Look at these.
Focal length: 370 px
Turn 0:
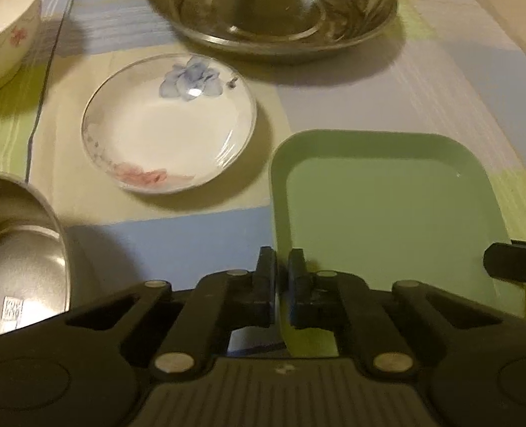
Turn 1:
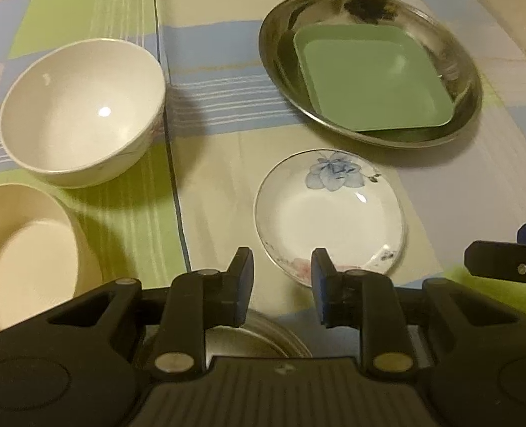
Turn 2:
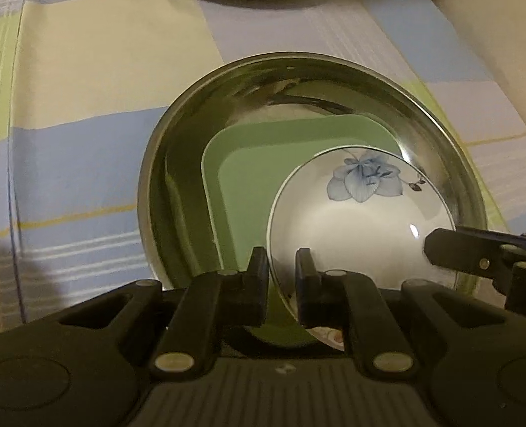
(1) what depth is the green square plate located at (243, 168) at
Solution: 0.235m
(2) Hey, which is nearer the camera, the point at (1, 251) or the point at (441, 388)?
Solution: the point at (441, 388)
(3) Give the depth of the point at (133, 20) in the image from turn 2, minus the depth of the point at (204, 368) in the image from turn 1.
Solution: 0.211m
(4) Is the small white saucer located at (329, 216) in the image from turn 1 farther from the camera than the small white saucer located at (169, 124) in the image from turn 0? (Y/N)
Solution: Y
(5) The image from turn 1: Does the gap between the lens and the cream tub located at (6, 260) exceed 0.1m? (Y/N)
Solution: Y
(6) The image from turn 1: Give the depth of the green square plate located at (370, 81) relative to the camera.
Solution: 0.330m
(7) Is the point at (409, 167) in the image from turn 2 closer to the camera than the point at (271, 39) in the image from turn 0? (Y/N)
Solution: Y
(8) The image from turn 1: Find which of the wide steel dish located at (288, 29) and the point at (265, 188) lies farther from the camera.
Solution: the wide steel dish located at (288, 29)
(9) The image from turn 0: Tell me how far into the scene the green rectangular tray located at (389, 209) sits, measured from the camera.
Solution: 0.202m
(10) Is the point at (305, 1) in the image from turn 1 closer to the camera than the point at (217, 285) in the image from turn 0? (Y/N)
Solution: N
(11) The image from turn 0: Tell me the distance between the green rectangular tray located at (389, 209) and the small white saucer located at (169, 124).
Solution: 0.144m
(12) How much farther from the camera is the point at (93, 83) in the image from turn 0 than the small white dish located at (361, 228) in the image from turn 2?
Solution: 0.053m
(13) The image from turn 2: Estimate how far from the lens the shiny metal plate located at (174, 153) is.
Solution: 0.204m
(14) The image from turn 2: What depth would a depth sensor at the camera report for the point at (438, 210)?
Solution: 0.184m
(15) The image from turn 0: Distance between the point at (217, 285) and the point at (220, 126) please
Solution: 0.147m
